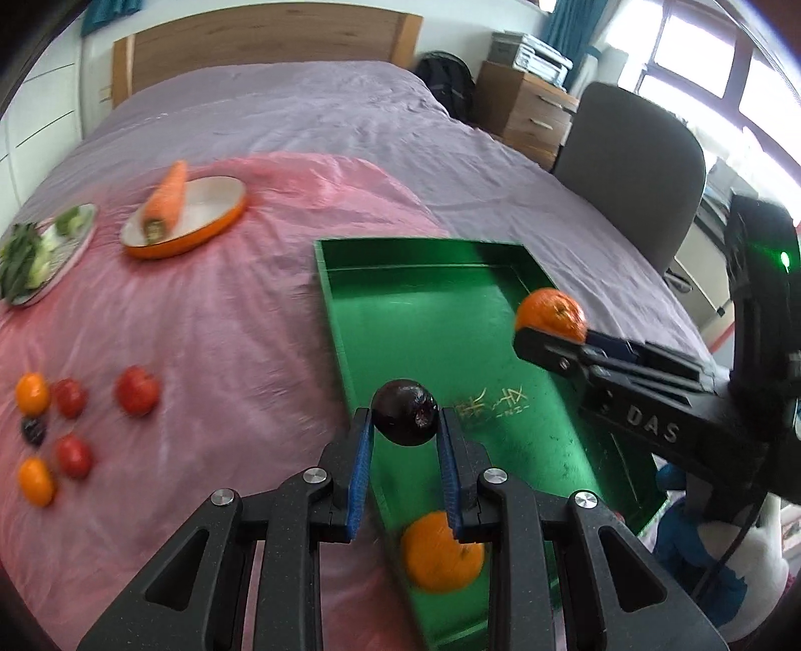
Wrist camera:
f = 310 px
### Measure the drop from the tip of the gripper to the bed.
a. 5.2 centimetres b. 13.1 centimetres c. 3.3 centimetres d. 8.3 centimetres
a

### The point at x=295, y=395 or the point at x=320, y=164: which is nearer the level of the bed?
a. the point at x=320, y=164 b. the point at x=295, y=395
b

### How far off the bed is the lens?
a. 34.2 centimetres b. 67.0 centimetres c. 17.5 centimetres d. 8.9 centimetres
c

